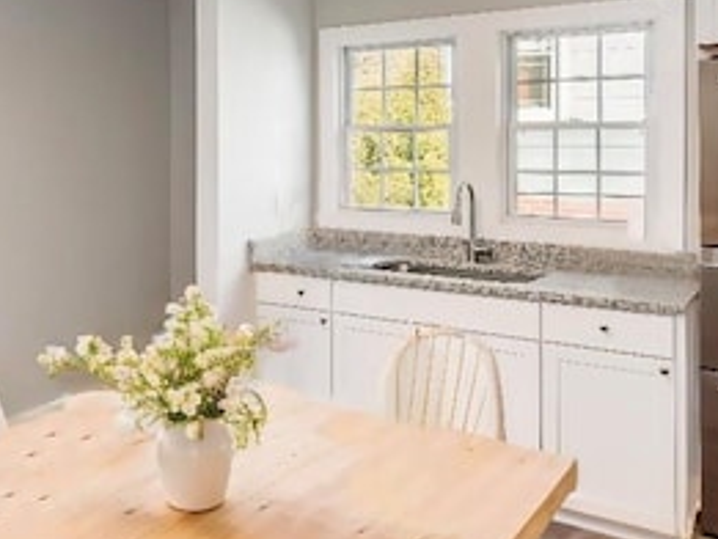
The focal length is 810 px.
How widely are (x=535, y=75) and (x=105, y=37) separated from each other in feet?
7.57

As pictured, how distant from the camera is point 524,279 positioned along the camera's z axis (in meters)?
3.71

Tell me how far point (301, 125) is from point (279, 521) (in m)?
2.90

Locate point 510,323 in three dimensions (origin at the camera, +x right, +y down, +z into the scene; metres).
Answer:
(0.57, 0.19, 3.44)

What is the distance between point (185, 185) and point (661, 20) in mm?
2788

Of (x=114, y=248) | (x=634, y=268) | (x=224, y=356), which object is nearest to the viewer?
(x=224, y=356)

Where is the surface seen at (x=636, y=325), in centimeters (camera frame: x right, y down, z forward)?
(99, 18, 324)

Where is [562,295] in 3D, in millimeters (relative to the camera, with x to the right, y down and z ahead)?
(747, 76, 3303)

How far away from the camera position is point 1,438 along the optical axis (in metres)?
2.03

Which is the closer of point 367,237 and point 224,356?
point 224,356

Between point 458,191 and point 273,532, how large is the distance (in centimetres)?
267

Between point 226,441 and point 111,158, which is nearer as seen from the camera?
point 226,441

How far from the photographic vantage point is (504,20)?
3.89 metres

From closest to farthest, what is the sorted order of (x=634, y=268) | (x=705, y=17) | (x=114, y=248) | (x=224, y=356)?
(x=224, y=356), (x=705, y=17), (x=634, y=268), (x=114, y=248)

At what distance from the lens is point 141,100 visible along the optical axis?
464 cm

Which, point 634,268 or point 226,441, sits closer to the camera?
point 226,441

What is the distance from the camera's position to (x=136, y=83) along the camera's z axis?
4.57m

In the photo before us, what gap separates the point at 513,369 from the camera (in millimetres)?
3462

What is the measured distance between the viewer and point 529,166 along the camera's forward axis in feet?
13.3

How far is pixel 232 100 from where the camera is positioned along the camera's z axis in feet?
12.1

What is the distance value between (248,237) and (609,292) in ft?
5.28

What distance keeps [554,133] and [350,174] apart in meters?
1.08

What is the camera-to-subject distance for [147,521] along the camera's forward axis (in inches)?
66.0
